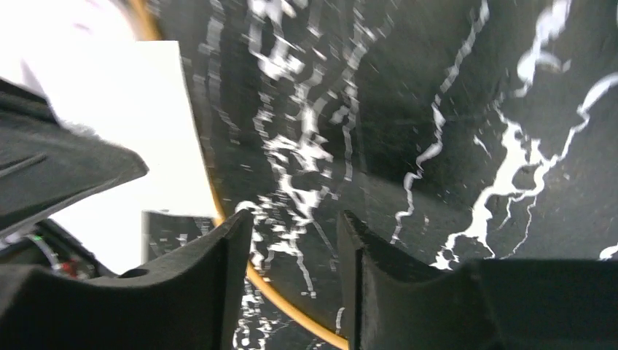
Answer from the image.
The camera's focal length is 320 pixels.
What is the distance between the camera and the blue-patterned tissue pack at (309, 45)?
I don't see any blue-patterned tissue pack in this image.
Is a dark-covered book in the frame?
no
